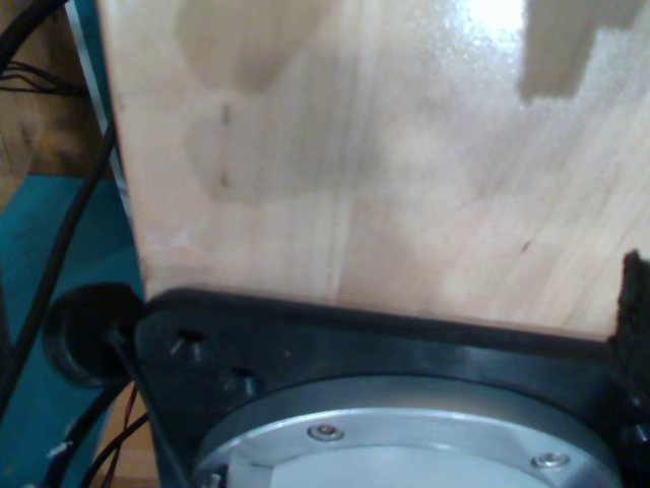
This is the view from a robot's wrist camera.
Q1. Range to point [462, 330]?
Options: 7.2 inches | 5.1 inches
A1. 5.1 inches

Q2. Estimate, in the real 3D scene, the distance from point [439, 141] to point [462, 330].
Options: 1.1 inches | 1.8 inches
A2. 1.8 inches

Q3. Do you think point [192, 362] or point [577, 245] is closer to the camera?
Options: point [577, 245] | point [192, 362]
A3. point [577, 245]

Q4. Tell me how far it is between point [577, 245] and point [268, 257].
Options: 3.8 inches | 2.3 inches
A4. 2.3 inches

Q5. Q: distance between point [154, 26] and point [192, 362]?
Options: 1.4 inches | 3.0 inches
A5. 3.0 inches

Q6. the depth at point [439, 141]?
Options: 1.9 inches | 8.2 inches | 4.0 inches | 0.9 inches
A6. 4.0 inches

